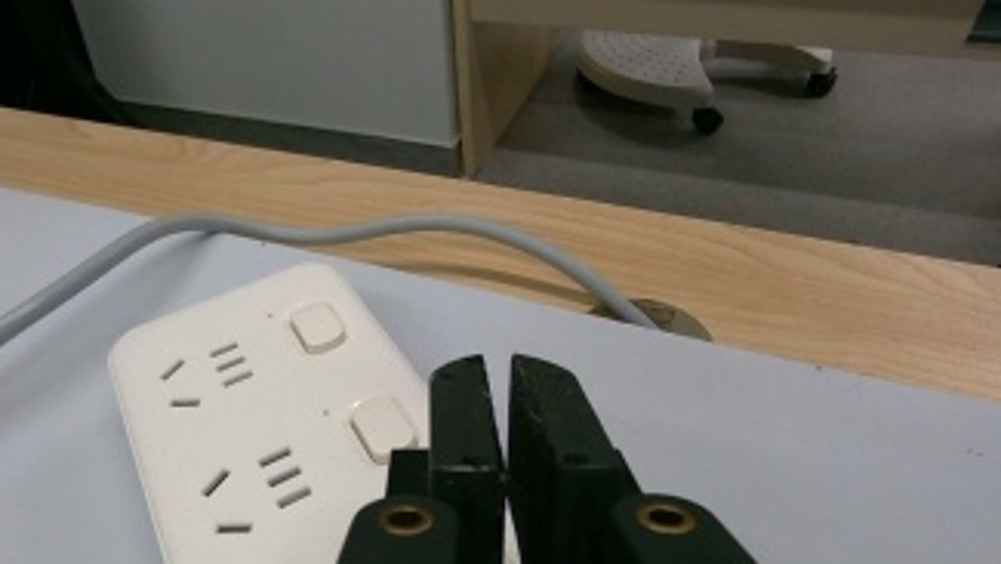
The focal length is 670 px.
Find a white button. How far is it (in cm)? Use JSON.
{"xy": [383, 429], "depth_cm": 15.7}
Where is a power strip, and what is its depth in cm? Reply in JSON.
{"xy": [269, 386], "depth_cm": 17.1}
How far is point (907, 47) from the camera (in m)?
1.031
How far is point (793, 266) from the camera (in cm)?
26.7
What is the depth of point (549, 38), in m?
1.769
